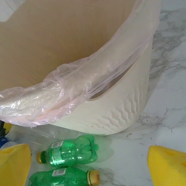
Input: The bin located at (x=119, y=104), left of the hand or right of it?
Output: I'm going with right.
